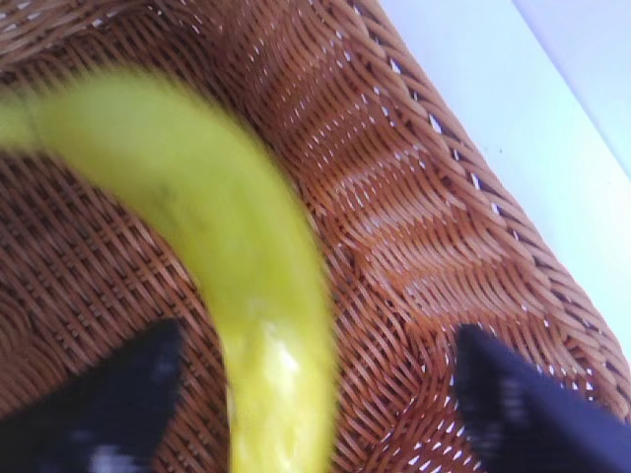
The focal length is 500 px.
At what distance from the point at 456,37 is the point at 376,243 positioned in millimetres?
139

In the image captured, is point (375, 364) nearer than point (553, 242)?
Yes

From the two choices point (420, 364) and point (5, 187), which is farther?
point (420, 364)

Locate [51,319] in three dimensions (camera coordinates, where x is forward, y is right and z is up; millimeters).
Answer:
(186, -97, -34)

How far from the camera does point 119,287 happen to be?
195 millimetres

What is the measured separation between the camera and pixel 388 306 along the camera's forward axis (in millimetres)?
240

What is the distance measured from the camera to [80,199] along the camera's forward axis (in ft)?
0.634

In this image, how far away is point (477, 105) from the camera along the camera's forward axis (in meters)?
0.285

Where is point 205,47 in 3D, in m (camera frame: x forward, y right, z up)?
(0.217, -0.048, 0.076)

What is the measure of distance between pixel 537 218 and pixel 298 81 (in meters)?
0.175

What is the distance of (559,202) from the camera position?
30.2 centimetres

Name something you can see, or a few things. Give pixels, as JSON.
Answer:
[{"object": "banana", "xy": [228, 257]}]

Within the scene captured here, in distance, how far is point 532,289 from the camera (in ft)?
0.598

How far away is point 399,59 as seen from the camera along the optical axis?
0.171 metres

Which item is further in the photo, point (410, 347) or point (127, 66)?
point (410, 347)

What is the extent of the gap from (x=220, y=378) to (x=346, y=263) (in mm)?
75

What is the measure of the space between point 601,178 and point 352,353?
202mm

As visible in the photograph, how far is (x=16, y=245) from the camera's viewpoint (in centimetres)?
18.4
